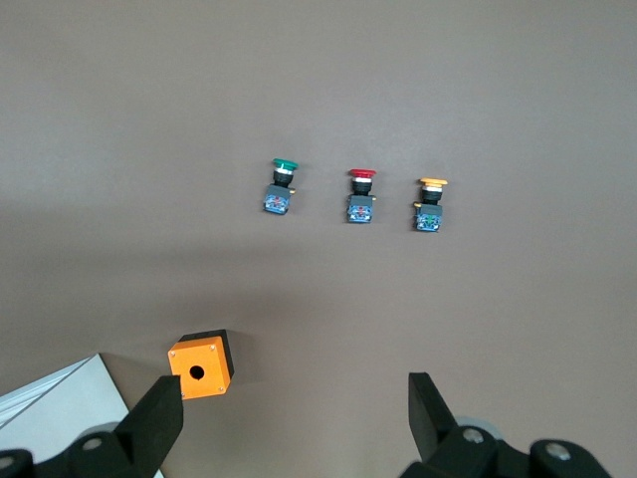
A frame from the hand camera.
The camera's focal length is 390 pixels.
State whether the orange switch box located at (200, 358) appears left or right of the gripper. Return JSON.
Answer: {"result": "left"}
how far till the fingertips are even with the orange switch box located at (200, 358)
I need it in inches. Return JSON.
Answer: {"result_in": 15.0}
